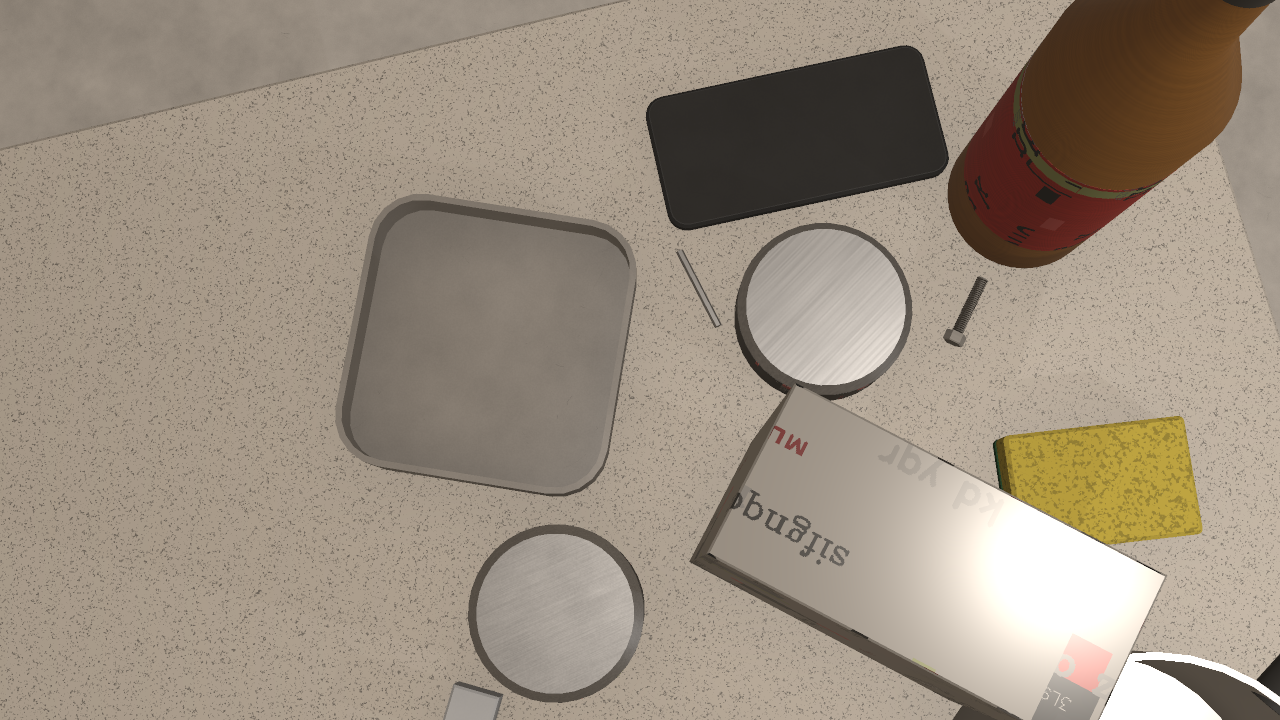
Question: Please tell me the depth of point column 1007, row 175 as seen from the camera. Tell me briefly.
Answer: 639 millimeters, roughly.

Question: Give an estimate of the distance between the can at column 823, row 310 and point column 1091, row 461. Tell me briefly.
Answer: ~148 millimeters

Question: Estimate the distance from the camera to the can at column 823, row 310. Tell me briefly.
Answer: 701 millimeters.

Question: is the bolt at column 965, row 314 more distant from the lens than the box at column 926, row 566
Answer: yes

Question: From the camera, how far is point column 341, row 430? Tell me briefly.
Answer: Looks like 705 millimeters.

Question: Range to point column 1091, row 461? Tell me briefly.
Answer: Looks like 699 millimeters.

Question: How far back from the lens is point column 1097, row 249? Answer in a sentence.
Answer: It's 740 millimeters away.

